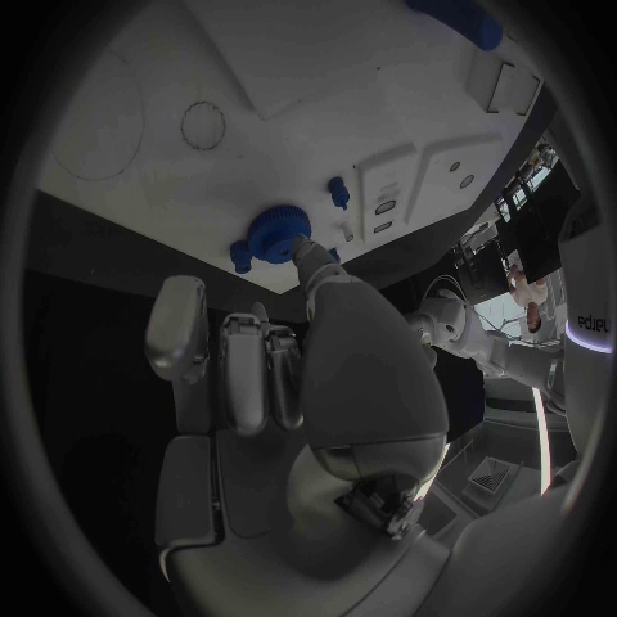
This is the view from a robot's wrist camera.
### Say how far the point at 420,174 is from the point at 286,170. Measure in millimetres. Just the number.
129

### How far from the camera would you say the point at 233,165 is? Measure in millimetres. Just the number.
85

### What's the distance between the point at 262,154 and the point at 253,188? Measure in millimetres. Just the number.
23

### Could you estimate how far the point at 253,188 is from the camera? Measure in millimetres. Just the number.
106

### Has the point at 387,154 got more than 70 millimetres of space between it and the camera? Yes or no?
yes

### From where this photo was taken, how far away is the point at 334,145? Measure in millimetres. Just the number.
94

